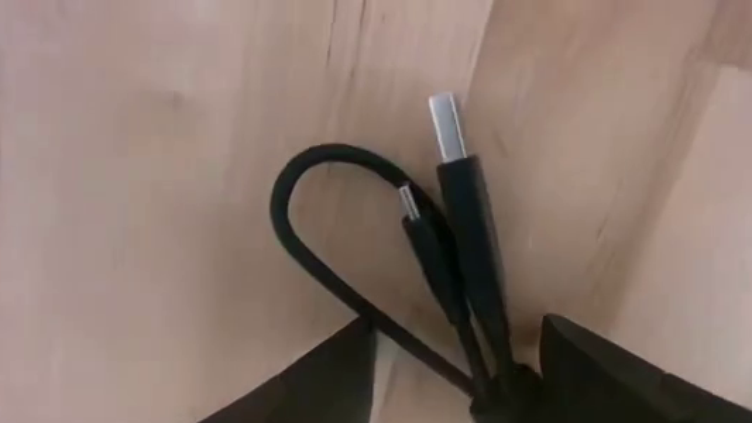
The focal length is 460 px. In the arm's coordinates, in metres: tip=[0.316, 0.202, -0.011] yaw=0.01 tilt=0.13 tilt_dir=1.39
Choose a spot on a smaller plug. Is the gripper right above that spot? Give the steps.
Smaller plug: pixel (411, 205)
Going straight down, the gripper lands at: (463, 334)
Offset right in the picture ≈ -0.013 m
Offset up in the picture ≈ 0.032 m
Picture right, in the arm's axes = (cos(yaw), sin(yaw)) = (cos(0.01), sin(0.01)) = (1.000, 0.010)
Picture up, in the arm's axes = (-sin(yaw), cos(yaw)) = (-0.010, 1.000)
Move = offset right · picture right + offset up · picture up = -0.013 · (1.000, 0.010) + 0.032 · (-0.010, 1.000) = (-0.013, 0.032) m
Target = tip + move = (0.316, 0.202) + (-0.013, 0.032) = (0.303, 0.234) m
Length of the move = √((-0.013)² + 0.032²) = 0.035 m
Lined up (within 0.02 m)? 0.035 ≥ 0.02, so no
